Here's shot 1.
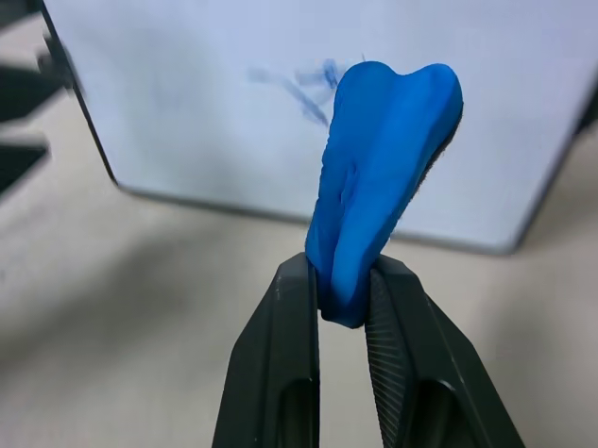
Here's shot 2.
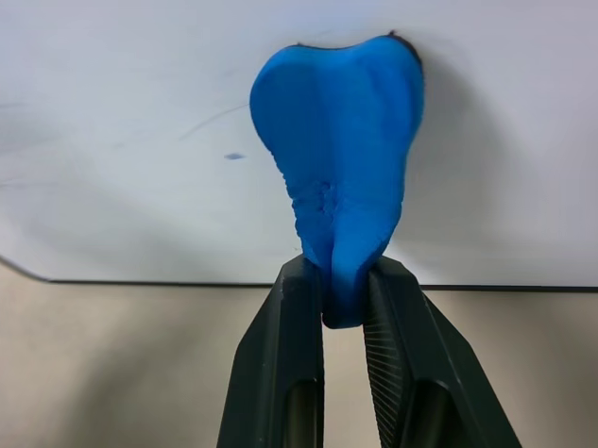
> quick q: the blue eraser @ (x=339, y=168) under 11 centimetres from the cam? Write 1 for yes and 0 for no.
1
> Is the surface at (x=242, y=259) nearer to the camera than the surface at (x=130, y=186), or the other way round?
The surface at (x=130, y=186), it seems.
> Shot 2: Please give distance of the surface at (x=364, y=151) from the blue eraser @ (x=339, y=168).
It's about 0.6 centimetres.
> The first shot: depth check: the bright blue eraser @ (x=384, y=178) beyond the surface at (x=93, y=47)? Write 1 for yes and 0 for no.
0
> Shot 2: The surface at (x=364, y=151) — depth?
The camera is 7.6 centimetres from the surface at (x=364, y=151).
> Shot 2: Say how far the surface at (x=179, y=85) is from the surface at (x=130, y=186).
4.7 centimetres or so.
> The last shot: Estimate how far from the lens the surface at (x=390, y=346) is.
Maybe 6.9 centimetres.
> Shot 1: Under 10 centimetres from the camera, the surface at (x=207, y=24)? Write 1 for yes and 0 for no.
0
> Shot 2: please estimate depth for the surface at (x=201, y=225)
It's roughly 13.3 centimetres from the lens.
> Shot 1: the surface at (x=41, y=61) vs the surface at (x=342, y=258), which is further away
the surface at (x=41, y=61)
